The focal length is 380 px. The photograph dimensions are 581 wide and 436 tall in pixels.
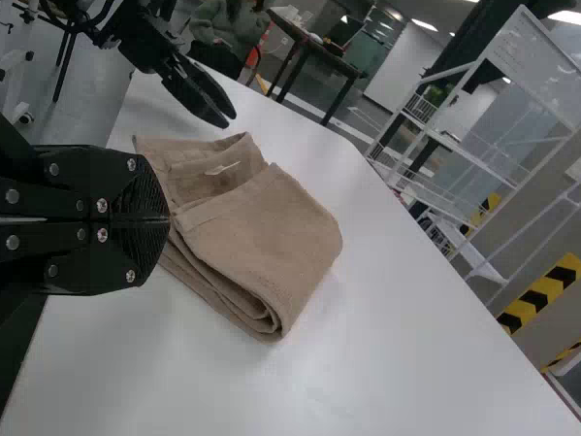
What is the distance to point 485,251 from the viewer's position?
238.7 cm

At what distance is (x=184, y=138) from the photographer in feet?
1.750

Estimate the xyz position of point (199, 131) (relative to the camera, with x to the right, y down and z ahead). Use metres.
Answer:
(-0.138, -0.131, 0.581)

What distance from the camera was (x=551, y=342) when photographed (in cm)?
231.9

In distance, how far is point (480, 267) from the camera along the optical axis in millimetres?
1962

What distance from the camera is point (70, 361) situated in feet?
0.706

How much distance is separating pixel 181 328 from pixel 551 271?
7.445 ft

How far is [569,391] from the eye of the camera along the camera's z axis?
2.599 meters

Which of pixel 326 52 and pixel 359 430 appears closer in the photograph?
pixel 359 430

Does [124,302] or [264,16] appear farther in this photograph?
[264,16]

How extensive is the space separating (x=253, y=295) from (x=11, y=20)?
4.901 ft

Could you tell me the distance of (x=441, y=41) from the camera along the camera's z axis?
8.627 m

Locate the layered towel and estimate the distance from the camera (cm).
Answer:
[258,246], 34.4 cm

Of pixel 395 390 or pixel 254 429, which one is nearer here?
pixel 254 429

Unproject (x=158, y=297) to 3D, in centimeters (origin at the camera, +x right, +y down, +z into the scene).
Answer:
(-9.8, 5.9, 28.5)

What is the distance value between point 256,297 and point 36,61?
8.823ft

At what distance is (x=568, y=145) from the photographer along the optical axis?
2133mm

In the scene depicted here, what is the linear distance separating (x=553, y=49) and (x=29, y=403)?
1.879 metres
